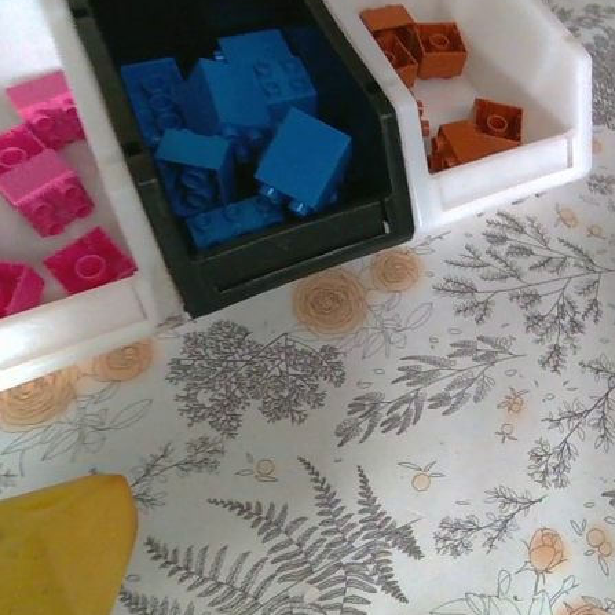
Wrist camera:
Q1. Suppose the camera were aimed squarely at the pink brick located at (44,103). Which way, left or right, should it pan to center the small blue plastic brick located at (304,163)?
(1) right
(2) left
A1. 1

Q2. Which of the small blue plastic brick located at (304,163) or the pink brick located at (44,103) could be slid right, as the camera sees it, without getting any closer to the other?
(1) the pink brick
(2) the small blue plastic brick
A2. 2

